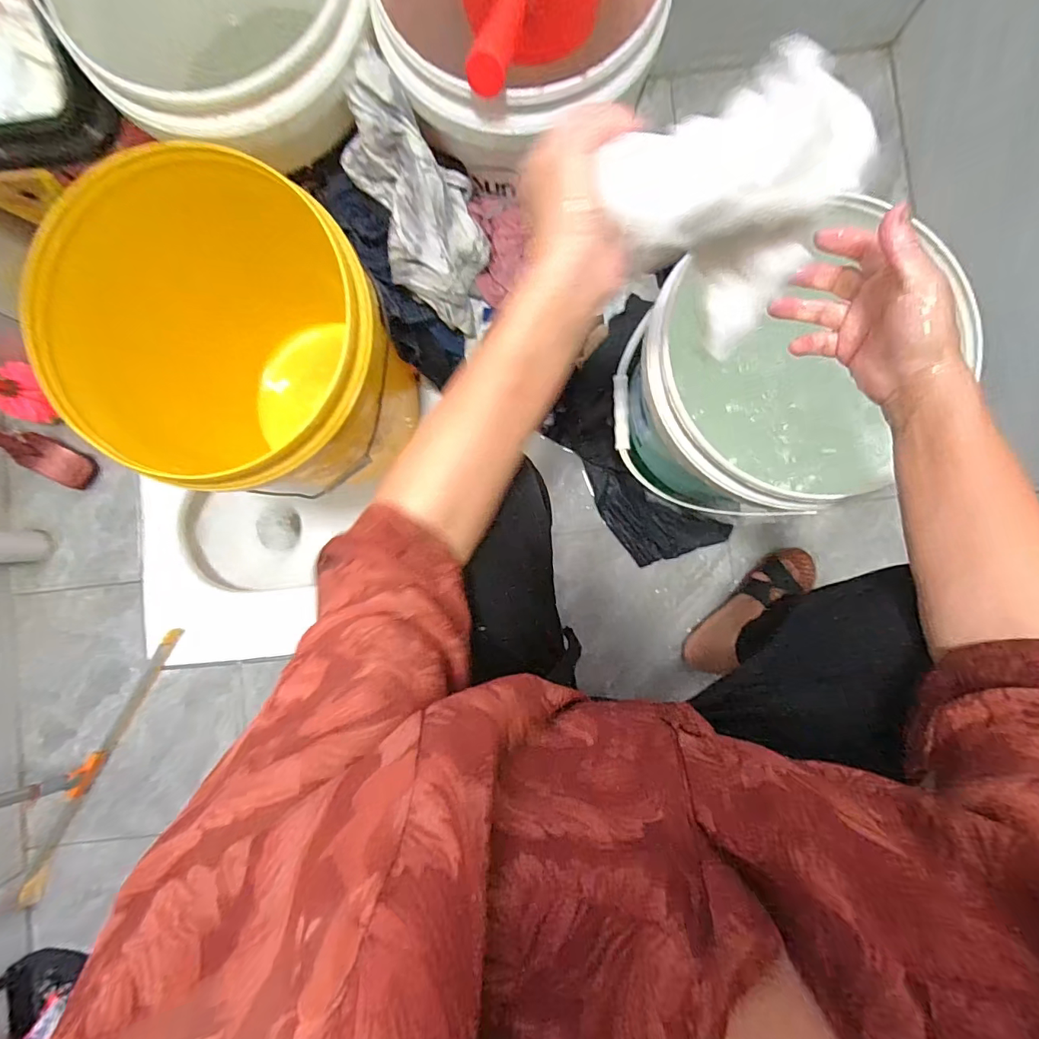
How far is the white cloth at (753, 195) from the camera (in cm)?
29.7
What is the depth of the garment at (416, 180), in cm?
53.9
